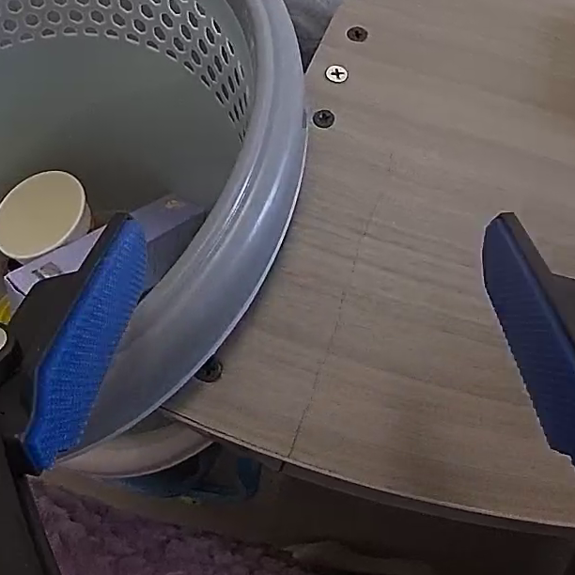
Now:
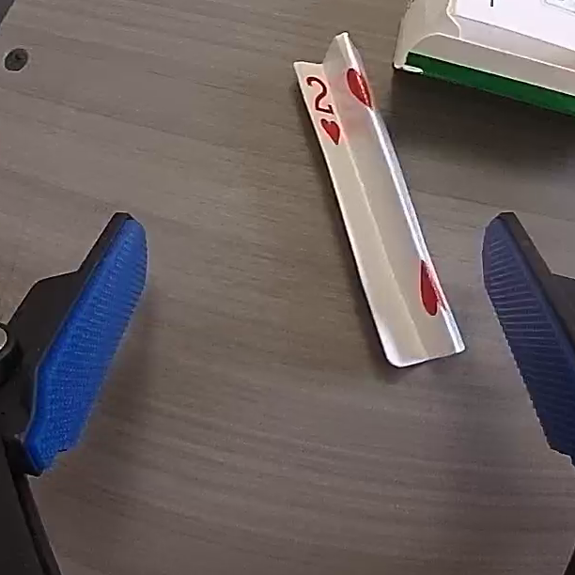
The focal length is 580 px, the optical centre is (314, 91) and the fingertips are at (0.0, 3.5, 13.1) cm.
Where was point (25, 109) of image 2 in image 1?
[374, 68]
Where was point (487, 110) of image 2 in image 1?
out of view
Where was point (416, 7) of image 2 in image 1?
out of view
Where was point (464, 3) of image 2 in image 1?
out of view
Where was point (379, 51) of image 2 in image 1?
out of view
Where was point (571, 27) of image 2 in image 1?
out of view
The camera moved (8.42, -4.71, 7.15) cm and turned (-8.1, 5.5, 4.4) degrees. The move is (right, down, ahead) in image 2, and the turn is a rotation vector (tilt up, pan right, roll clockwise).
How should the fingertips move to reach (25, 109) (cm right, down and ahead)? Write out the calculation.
Match in image 1: (374, 68)
Lens distortion: too large to triangulate
Estimated depth: about 15.3 cm
Right of the camera: about -8.4 cm
Down from the camera: about 0.5 cm
Offset = (right, down, depth) - fingertips = (-8.4, 0.5, 15.3) - (0.0, 3.5, 13.1) = (-8.4, -3.0, 2.2) cm
Would closing now pinch that exact spot? no
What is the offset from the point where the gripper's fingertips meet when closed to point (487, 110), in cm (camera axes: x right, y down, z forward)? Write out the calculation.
Match in image 1: out of view, so can't triangulate
Estimated depth: about 16.3 cm
Right of the camera: about 5.0 cm
Down from the camera: about 0.6 cm
Offset = (right, down, depth) - fingertips = (5.0, 0.6, 16.3) - (0.0, 3.5, 13.1) = (5.0, -2.9, 3.2) cm
Would closing now pinch that exact spot? no
